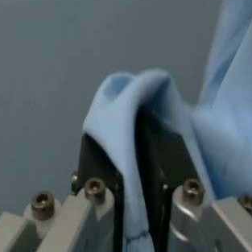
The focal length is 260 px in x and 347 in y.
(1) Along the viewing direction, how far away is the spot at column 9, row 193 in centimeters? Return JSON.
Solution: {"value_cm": 46.4}
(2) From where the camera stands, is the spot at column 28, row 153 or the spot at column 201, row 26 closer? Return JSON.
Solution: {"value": "spot at column 28, row 153"}
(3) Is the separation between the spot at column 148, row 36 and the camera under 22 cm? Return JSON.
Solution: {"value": false}
